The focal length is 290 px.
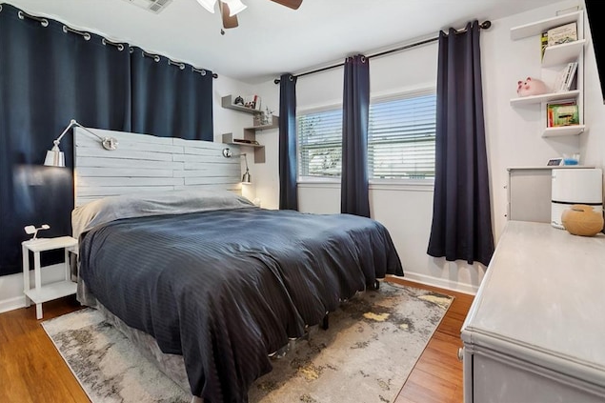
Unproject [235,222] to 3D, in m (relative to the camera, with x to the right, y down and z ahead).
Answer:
(-0.56, 0.18, 2.39)

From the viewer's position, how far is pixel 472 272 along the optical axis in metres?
2.77

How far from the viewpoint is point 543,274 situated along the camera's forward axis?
35.2 inches

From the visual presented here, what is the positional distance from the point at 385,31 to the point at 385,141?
1.10m

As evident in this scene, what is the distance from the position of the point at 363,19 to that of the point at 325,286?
2369 millimetres

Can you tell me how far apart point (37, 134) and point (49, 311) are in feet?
4.98

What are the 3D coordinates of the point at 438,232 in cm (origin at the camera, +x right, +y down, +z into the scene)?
(136, 31, 284)

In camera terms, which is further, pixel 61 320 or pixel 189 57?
pixel 189 57

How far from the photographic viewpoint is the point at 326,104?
144 inches

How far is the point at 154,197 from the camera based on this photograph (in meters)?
2.77

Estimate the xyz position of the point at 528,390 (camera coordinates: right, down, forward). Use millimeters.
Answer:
(437, 365, 552)

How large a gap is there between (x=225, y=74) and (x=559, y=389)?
4.32m

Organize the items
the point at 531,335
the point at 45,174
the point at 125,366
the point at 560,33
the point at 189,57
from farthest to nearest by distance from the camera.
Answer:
1. the point at 189,57
2. the point at 45,174
3. the point at 560,33
4. the point at 125,366
5. the point at 531,335

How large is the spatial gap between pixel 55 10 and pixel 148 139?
1.24 meters

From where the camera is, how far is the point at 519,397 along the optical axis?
0.56m

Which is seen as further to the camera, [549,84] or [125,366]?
[549,84]

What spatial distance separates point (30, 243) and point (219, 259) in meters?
2.08

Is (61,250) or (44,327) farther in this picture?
(61,250)

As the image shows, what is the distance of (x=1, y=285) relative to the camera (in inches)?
94.6

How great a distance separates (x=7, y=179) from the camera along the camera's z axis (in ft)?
7.74

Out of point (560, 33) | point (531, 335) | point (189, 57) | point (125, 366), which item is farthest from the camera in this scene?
point (189, 57)

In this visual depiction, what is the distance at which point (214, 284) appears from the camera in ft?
3.97

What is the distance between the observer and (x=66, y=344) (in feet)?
6.21
